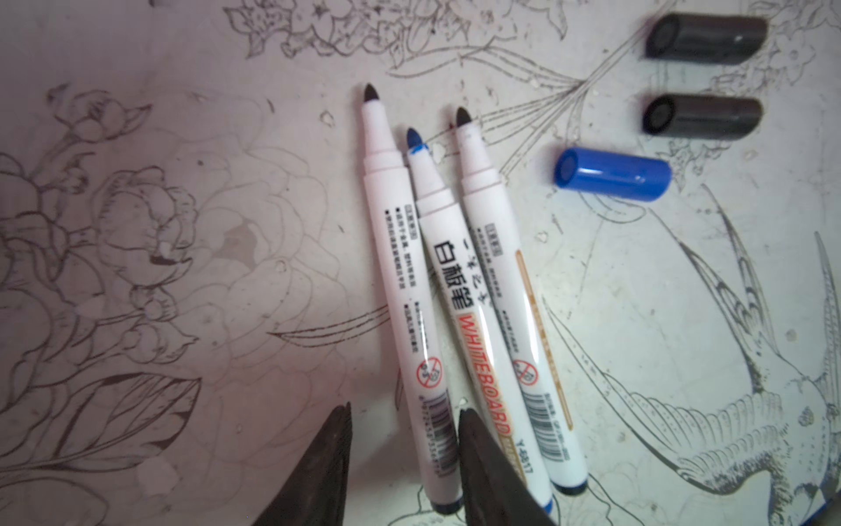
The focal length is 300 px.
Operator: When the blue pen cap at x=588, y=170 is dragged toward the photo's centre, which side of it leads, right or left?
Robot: left
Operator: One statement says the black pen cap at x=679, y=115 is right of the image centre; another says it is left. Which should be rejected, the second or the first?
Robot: the second
